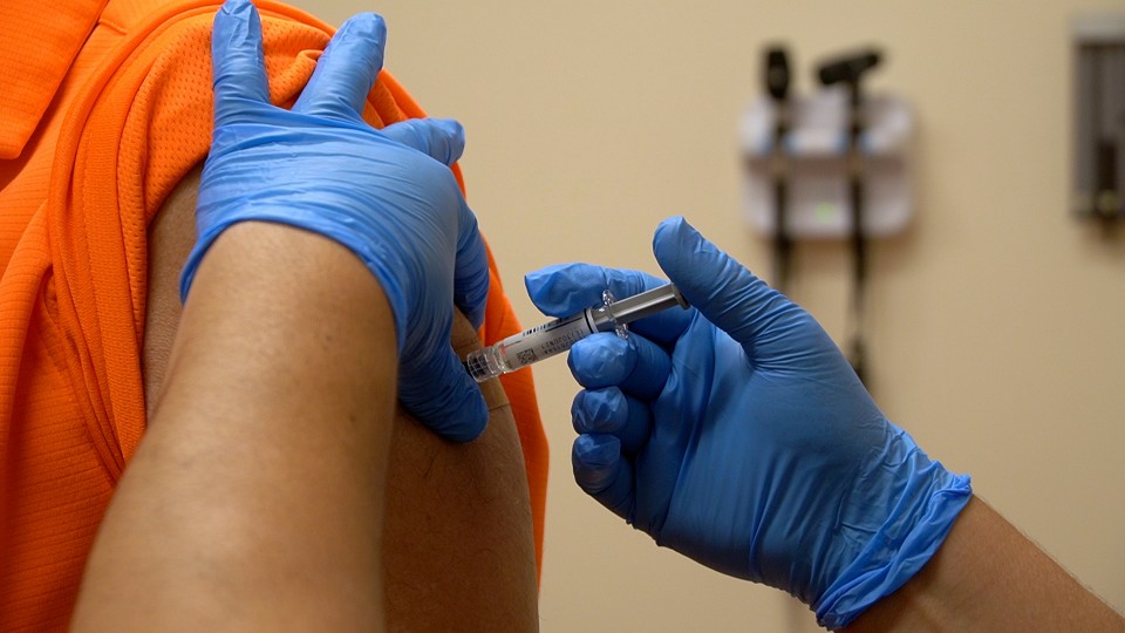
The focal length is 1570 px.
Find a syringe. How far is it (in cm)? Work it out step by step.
Pixel: (568, 331)
Opposite edges: (465, 368), (679, 291)
Size in the image = sqrt((679 - 465)**2 + (368 - 291)**2) = 227 px
True size ~ 9.5 cm
Distance from the camera = focal length * true size / size in the image = 1570 * 9.5 / 227 = 65.7 cm
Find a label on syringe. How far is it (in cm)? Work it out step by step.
Pixel: (544, 340)
Opposite edges: (502, 358), (590, 322)
Size in the image = sqrt((590 - 502)**2 + (358 - 322)**2) = 95 px
True size ~ 4.0 cm
Distance from the camera = focal length * true size / size in the image = 1570 * 4.0 / 95 = 66.1 cm
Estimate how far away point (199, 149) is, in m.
0.613
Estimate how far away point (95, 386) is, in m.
0.589
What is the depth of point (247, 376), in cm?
51.0
